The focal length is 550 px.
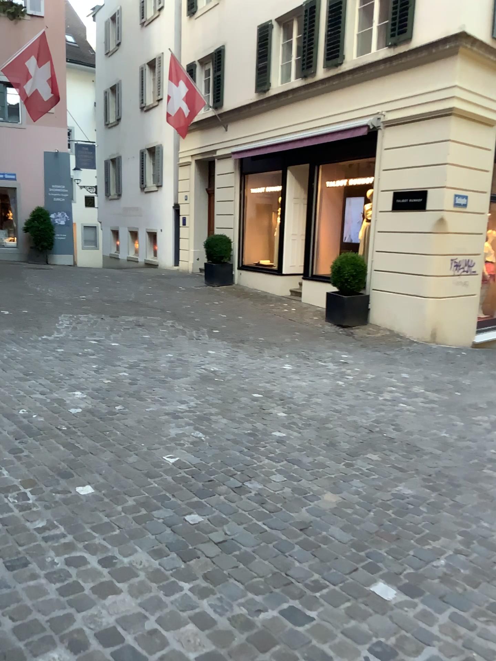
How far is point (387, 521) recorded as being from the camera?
2.82m

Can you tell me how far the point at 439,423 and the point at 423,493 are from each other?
1.65 meters

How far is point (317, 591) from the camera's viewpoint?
2162 millimetres

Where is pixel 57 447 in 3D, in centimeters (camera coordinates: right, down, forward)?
(-115, 75, 331)

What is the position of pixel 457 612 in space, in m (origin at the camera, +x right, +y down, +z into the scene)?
(0.82, 1.12, 2.13)

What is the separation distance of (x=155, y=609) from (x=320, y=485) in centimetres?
147

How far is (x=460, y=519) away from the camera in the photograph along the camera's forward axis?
2.95m

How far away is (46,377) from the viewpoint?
15.9 feet

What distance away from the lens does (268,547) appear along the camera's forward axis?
2441 mm

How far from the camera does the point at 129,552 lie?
2266 mm

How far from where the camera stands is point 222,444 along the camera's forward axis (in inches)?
145

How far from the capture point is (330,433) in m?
4.19

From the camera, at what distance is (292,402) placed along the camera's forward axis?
492 centimetres

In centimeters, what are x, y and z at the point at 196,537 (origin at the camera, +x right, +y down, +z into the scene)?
(-23, 96, 245)

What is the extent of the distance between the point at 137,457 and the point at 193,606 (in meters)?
1.40

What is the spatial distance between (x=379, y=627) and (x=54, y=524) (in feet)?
4.67
